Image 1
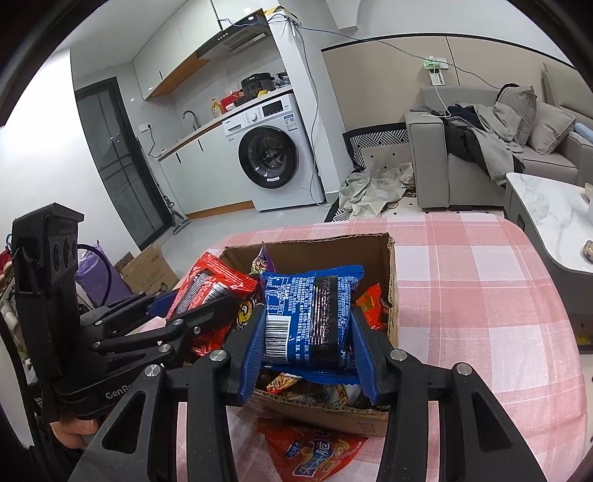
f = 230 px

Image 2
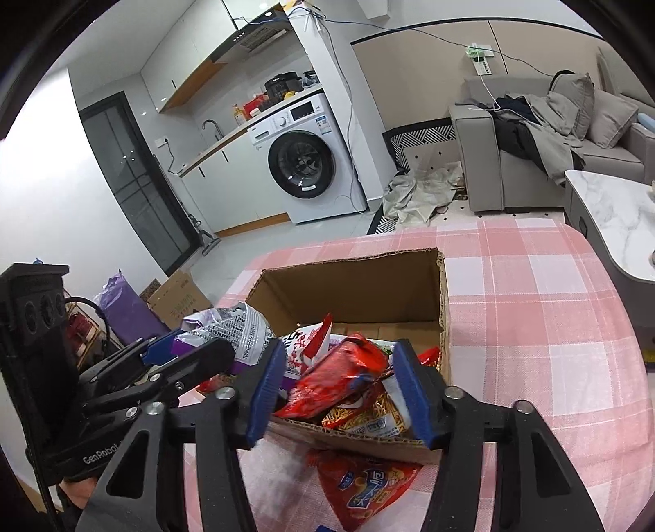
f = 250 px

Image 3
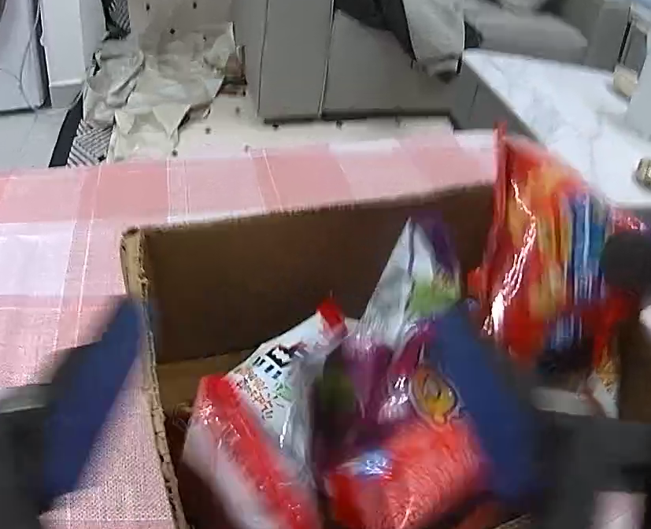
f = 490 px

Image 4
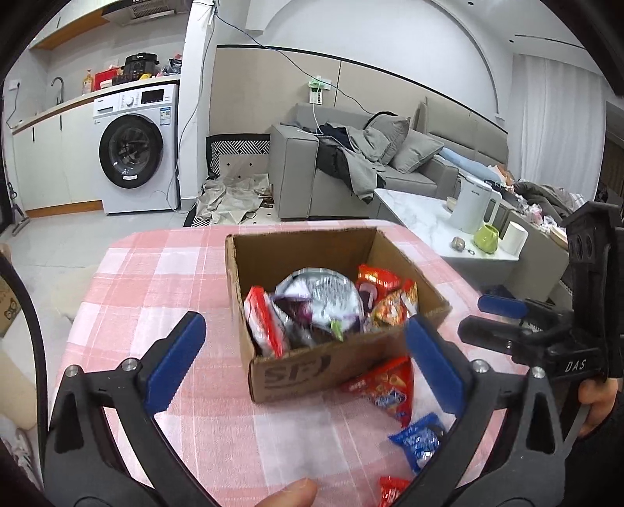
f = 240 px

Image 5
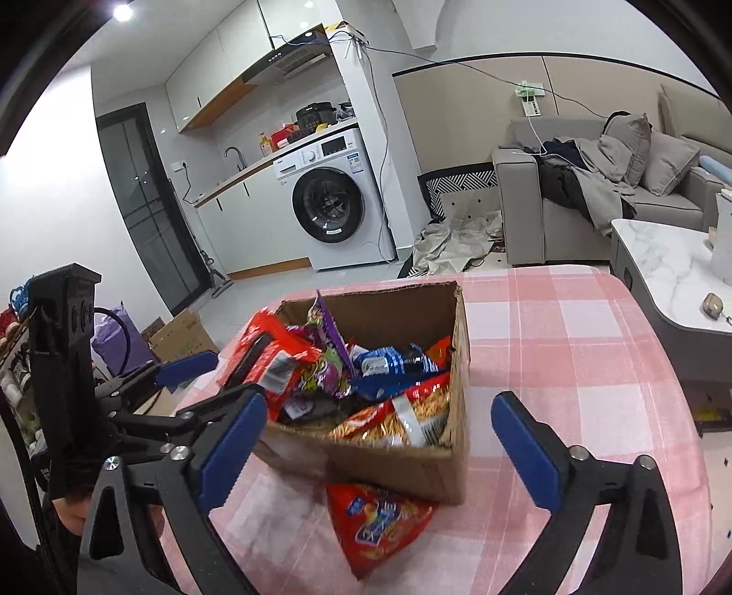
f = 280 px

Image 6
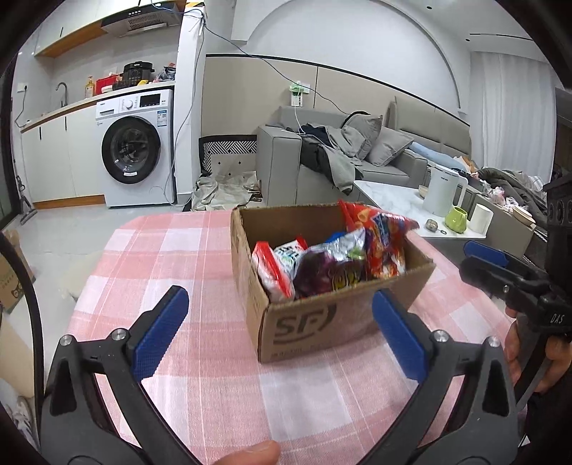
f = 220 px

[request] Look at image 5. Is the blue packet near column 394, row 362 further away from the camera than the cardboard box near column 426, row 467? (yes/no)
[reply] Yes
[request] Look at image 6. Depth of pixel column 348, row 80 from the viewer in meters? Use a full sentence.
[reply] The picture puts pixel column 348, row 80 at a depth of 2.107 meters.
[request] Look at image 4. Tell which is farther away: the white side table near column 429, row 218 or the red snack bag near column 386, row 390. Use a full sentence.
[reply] Of the pair the white side table near column 429, row 218 and the red snack bag near column 386, row 390, the one farther out is the white side table.
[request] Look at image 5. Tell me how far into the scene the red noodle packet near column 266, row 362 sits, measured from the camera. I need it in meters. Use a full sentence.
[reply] The distance between the camera and the red noodle packet near column 266, row 362 comes out to 0.200 meters.
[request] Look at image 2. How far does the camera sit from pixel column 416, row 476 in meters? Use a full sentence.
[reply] In camera coordinates, pixel column 416, row 476 has a depth of 0.166 meters.
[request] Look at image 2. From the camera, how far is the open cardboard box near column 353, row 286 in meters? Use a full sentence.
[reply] Relative to the camera, the open cardboard box near column 353, row 286 sits at a depth of 0.274 meters.
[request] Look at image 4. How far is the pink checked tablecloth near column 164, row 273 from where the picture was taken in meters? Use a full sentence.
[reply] The depth at the pink checked tablecloth near column 164, row 273 is 0.418 meters.
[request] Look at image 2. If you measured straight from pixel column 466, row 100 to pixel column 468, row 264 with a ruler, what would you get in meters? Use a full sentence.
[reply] Taking depth into account, pixel column 466, row 100 and pixel column 468, row 264 are 1.714 meters apart.
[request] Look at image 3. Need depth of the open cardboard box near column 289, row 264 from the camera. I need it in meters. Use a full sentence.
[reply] Looking through the camera, the open cardboard box near column 289, row 264 is about 0.266 meters away.
